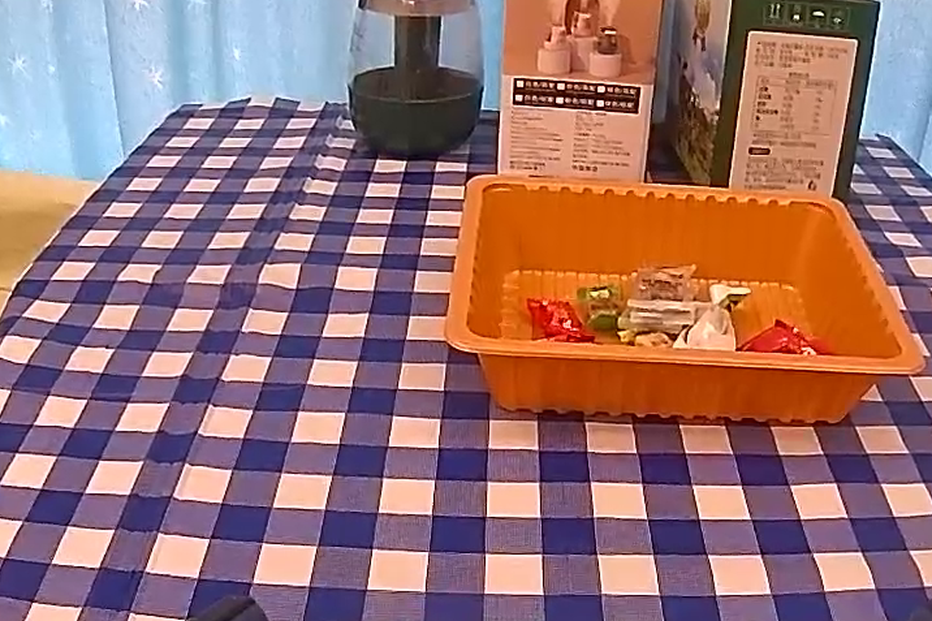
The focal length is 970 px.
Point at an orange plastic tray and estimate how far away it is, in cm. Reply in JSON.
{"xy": [533, 236], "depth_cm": 69.4}
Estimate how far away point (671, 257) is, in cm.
70.6
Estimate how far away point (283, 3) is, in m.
1.135
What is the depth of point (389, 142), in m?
0.872
